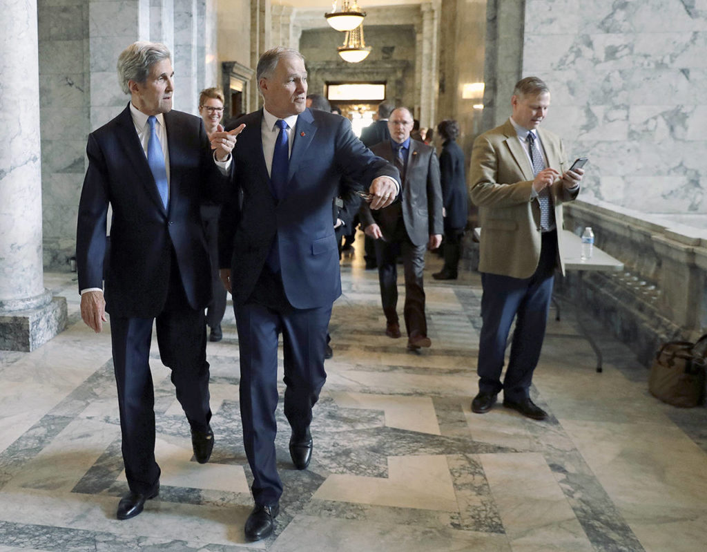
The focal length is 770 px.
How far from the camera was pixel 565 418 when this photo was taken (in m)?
4.66

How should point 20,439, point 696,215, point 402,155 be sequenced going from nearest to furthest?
point 20,439
point 402,155
point 696,215

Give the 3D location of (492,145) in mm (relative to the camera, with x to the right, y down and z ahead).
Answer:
(800, -750, 4398)

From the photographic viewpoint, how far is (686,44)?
8.65 m

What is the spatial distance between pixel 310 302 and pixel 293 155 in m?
0.62

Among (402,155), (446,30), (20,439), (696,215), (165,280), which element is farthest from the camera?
(446,30)

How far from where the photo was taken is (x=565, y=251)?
5672 mm

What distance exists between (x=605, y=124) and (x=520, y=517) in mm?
6595

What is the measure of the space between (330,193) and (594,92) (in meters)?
6.47

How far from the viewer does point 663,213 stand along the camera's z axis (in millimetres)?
8961

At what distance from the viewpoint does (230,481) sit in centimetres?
365

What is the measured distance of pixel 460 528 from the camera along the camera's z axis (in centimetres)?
323

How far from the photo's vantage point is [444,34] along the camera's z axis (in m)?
16.3

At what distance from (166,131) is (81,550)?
1.72 metres

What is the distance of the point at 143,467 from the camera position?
10.9 ft

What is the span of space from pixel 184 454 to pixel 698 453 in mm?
2750

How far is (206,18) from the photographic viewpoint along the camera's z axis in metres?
11.1

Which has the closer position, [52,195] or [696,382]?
[696,382]

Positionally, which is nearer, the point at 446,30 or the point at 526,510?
the point at 526,510

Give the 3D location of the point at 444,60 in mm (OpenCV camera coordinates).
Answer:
(1882, -4465, 15859)

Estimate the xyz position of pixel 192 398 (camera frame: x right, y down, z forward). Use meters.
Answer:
(-0.75, 0.57, 3.57)

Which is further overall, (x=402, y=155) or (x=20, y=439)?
(x=402, y=155)

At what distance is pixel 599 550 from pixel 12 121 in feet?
16.8
